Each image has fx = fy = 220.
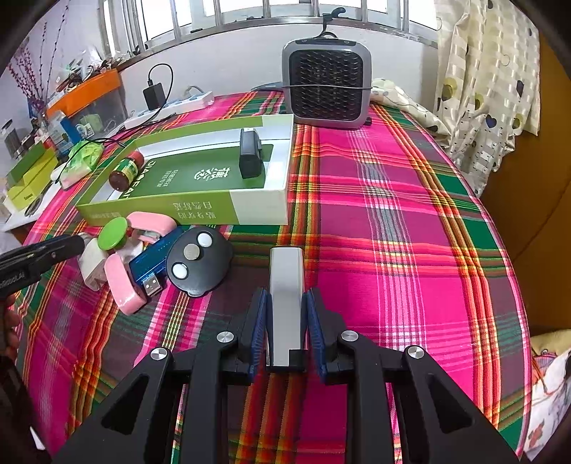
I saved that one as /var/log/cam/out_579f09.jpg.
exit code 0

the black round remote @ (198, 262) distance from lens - 13.0 centimetres.
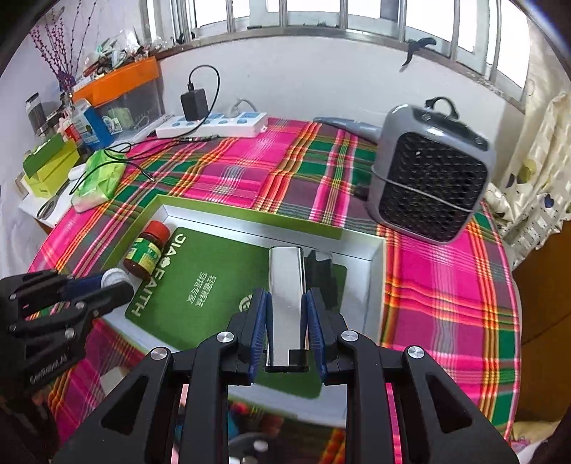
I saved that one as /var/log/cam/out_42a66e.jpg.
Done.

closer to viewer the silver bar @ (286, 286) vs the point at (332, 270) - The silver bar @ (286, 286).
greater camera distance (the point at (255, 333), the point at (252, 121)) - The point at (252, 121).
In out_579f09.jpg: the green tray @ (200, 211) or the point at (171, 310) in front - The point at (171, 310).
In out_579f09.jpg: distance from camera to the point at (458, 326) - 10.2 centimetres.
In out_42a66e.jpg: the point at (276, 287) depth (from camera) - 12.3 centimetres.
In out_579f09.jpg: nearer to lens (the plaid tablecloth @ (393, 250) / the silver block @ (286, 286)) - The silver block.
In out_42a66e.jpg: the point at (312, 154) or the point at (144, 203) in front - The point at (144, 203).
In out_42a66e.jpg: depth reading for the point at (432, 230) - 18.3 centimetres.
